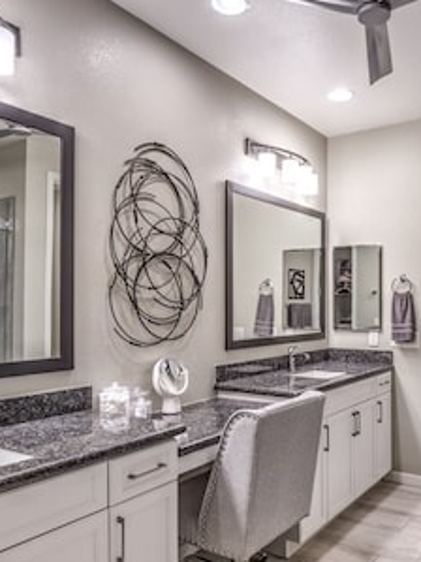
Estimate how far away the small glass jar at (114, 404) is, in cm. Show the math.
Opposite edges: (114, 382), (114, 433)
Real size ≈ 20.8 cm
Size in the image = 433 - 382 = 51 px
Focal length ≈ 530 px
Depth = focal length × real size / size in the image = 530 × 20.8 / 51 = 216.2 cm
